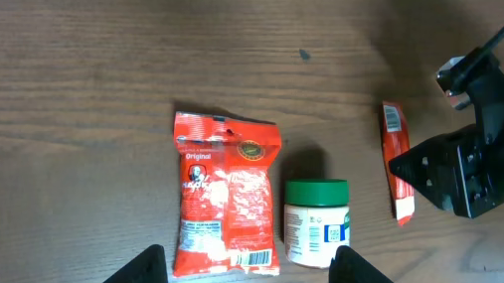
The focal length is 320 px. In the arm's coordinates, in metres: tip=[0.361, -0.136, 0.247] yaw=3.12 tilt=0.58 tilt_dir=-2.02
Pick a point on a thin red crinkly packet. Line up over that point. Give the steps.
Thin red crinkly packet: at (229, 148)
Going straight down, the gripper lands at: (182, 198)
Offset right in the image ≈ 0.045 m
Offset up in the image ≈ 0.050 m
Image right, in the arm's axes = (cos(yaw), sin(yaw)) = (cos(3.12), sin(3.12)) = (-1.000, 0.022)
Image up, in the arm's axes = (-sin(yaw), cos(yaw)) = (-0.022, -1.000)
Move = offset right × image right + offset up × image up = 0.045 × (-1.000, 0.022) + 0.050 × (-0.022, -1.000) = (-0.046, -0.049) m
New position = tip + move = (0.361, -0.136) + (-0.046, -0.049) = (0.315, -0.185) m
Length of the move = √((-0.046)² + (-0.049)²) = 0.067 m
Lined up before the move (within 0.02 m)? 0.067 ≥ 0.02, so no
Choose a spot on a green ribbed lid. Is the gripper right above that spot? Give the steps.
Green ribbed lid: at (321, 193)
Going straight down, the gripper lands at: (182, 198)
Offset right in the image ≈ 0.130 m
Offset up in the image ≈ 0.007 m
Image right, in the arm's axes = (cos(yaw), sin(yaw)) = (cos(3.12), sin(3.12)) = (-1.000, 0.022)
Image up, in the arm's axes = (-sin(yaw), cos(yaw)) = (-0.022, -1.000)
Move = offset right × image right + offset up × image up = 0.130 × (-1.000, 0.022) + 0.007 × (-0.022, -1.000) = (-0.130, -0.004) m
New position = tip + move = (0.361, -0.136) + (-0.130, -0.004) = (0.231, -0.140) m
Length of the move = √((-0.130)² + (-0.004)²) = 0.130 m
Lined up (within 0.02 m)? 0.130 ≥ 0.02, so no
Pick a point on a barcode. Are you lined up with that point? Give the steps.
Barcode: at (393, 119)
Going straight down, the gripper lands at: (182, 198)
Offset right in the image ≈ 0.254 m
Offset up in the image ≈ 0.093 m
Image right, in the arm's axes = (cos(yaw), sin(yaw)) = (cos(3.12), sin(3.12)) = (-1.000, 0.022)
Image up, in the arm's axes = (-sin(yaw), cos(yaw)) = (-0.022, -1.000)
Move = offset right × image right + offset up × image up = 0.254 × (-1.000, 0.022) + 0.093 × (-0.022, -1.000) = (-0.256, -0.087) m
New position = tip + move = (0.361, -0.136) + (-0.256, -0.087) = (0.105, -0.223) m
Length of the move = √((-0.256)² + (-0.087)²) = 0.270 m
Lined up (within 0.02 m)? 0.270 ≥ 0.02, so no
